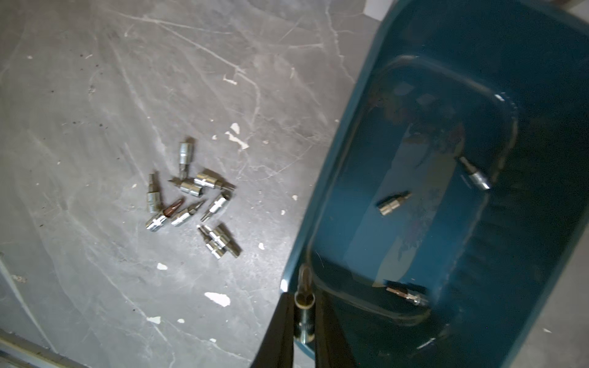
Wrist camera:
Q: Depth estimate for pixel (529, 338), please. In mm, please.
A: Measured from the camera, pixel (529, 338) is 212 millimeters away.
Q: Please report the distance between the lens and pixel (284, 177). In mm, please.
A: The distance between the camera and pixel (284, 177) comes out to 197 millimeters.
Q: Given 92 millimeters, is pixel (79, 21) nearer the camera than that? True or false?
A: false
